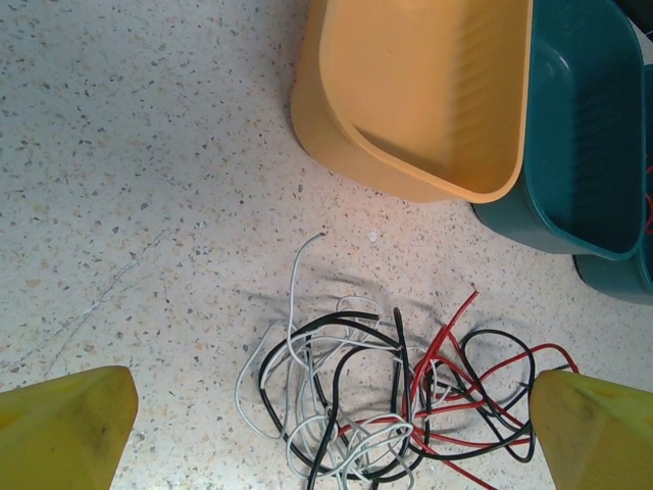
* **gripper approach distance the dark teal plastic tray at [574, 201]:** 30.8 centimetres.
* **Vertical direction from the tool axis to the orange-yellow plastic tub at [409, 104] in wrist view:** Up.
* **the orange-yellow plastic tub offset from gripper (L/R):** Right: 5.9 centimetres.
* **forward reach from the gripper tips to the orange-yellow plastic tub:** 26.1 centimetres.
* **left or right from the fingertips to the dark teal plastic tray at [574, 201]:** Right.
